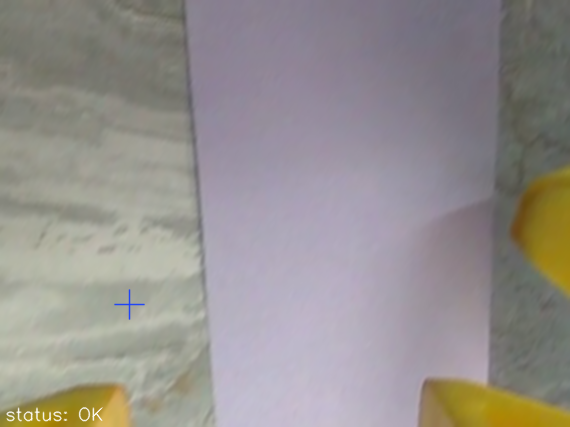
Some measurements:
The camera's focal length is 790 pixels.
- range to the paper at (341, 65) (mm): 174
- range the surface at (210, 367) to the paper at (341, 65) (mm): 71
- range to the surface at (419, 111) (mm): 198
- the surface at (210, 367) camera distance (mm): 166
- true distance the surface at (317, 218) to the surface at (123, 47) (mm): 64
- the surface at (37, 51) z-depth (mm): 123
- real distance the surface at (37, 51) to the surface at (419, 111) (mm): 105
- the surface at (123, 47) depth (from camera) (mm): 134
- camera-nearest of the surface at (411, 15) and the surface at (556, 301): surface at (411, 15)
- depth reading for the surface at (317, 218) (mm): 179
